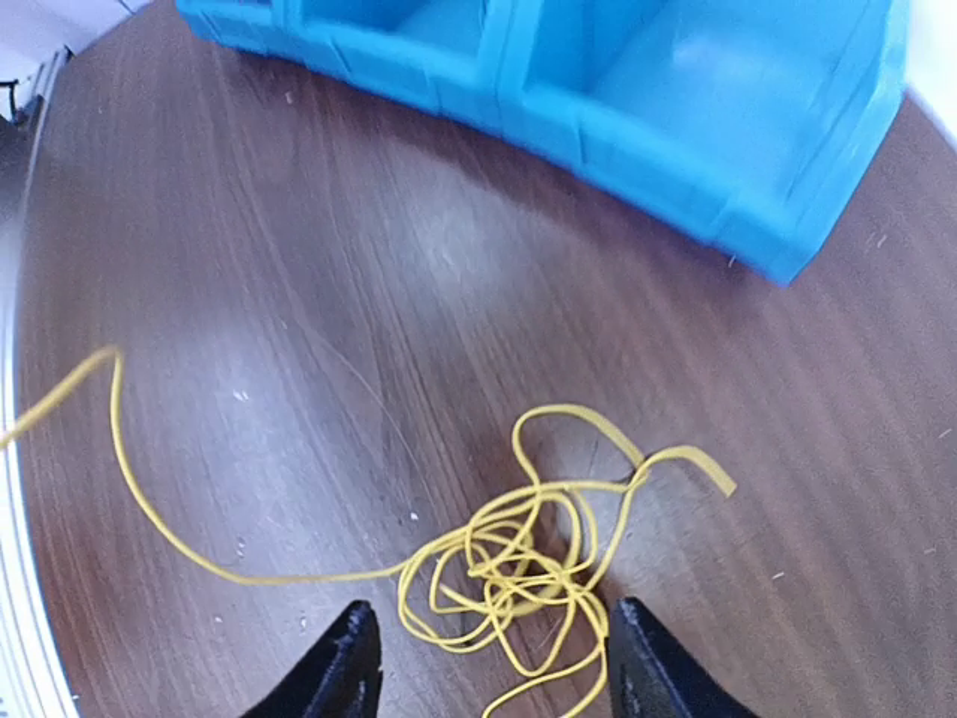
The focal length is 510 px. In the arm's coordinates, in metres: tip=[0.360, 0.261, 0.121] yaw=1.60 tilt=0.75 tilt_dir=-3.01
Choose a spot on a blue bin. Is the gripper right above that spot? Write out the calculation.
Blue bin: at (736, 118)
Where the gripper would land: (522, 574)
Error right in the picture ≈ 0.137 m
Error up in the picture ≈ 0.230 m
Picture right, in the arm's axes = (cos(yaw), sin(yaw)) = (cos(1.60), sin(1.60)) = (-0.029, 1.000)
Picture up, in the arm's axes = (-sin(yaw), cos(yaw)) = (-1.000, -0.029)
Move = error right × picture right + error up × picture up = 0.137 × (-0.029, 1.000) + 0.230 × (-1.000, -0.029) = (-0.234, 0.130) m
New position = tip + move = (0.360, 0.261) + (-0.234, 0.130) = (0.126, 0.391) m
Length of the move = √((-0.234)² + 0.130²) = 0.268 m
Lined up (within 0.02 m)? 0.268 ≥ 0.02, so no
